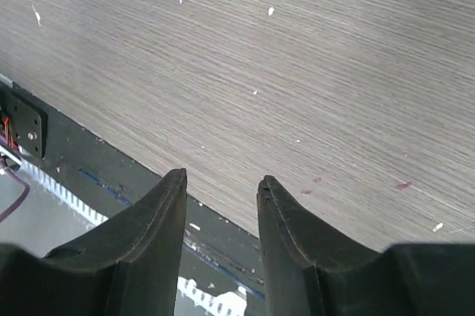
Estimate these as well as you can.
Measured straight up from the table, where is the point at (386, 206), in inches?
About 0 inches.
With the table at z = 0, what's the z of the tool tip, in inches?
About 6 inches.
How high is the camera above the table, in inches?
About 10 inches.
